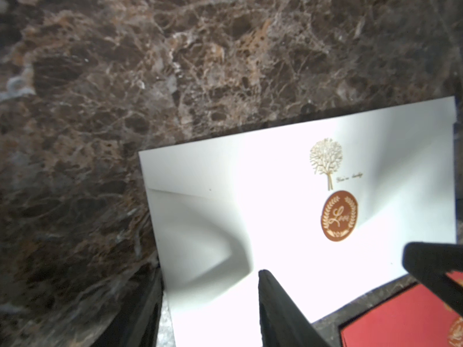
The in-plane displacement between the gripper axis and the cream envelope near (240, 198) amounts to 0.02 meters to the right and 0.03 meters up.
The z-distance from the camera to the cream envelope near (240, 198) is 0.10 meters.
